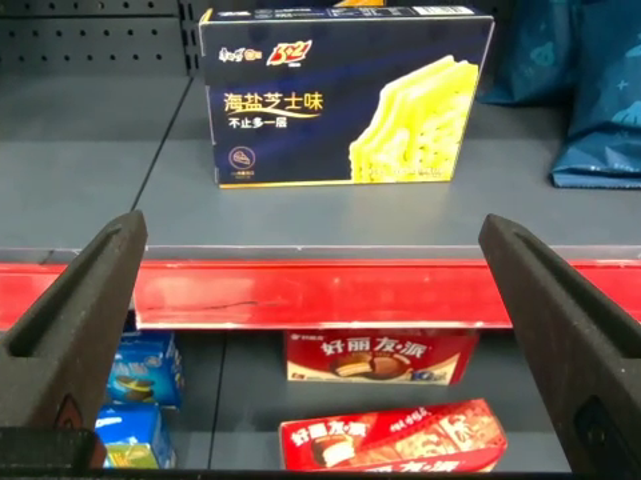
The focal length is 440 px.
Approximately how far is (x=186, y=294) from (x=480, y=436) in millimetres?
400

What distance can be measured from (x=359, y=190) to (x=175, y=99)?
0.732 ft

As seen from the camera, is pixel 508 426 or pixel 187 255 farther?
pixel 508 426

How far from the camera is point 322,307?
26.4 cm

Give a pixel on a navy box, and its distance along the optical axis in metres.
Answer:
(347, 100), 0.282 metres

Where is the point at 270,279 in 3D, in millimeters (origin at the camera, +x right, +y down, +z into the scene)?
(-30, 23, 256)

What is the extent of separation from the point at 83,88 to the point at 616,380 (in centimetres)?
48.8

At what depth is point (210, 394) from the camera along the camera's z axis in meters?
0.616

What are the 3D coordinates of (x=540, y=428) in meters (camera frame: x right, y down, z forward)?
(0.298, 0.258, 0.619)

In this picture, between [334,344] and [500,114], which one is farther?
[334,344]

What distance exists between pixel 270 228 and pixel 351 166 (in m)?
0.079

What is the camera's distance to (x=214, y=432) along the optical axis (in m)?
0.576

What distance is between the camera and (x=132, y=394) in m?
0.562

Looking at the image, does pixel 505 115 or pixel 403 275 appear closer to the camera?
pixel 403 275

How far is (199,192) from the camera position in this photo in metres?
0.294

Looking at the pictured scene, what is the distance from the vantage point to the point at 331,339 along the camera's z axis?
60.7 centimetres

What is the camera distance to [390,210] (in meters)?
0.290

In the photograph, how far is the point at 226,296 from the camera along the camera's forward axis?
25.7 cm
